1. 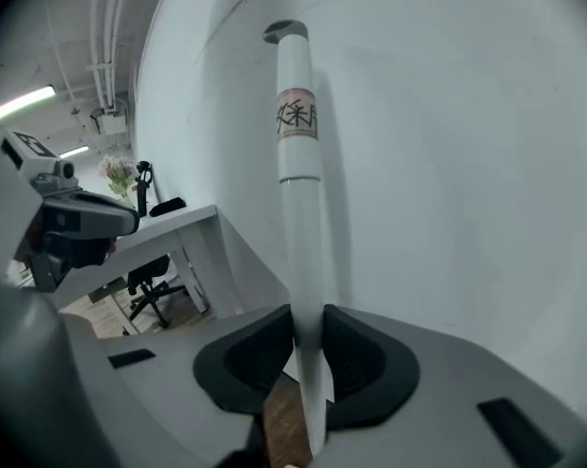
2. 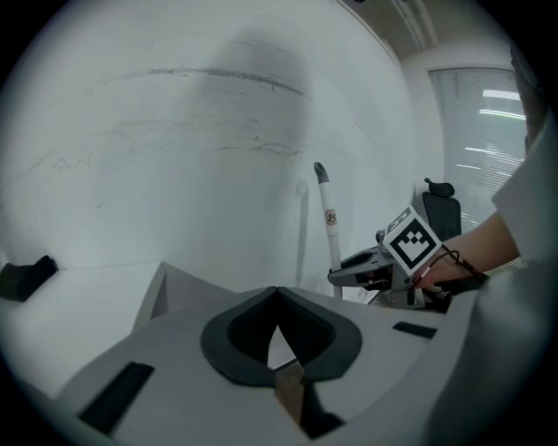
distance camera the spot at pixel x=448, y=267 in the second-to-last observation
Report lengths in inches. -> 3.8
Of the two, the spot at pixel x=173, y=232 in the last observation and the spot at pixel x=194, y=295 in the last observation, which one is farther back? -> spot at pixel x=194, y=295 in the last observation
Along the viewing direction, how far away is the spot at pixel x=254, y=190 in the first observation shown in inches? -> 8.7
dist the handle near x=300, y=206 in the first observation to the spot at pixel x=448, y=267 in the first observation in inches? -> 5.0
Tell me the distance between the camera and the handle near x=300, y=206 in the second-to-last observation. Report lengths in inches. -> 3.3
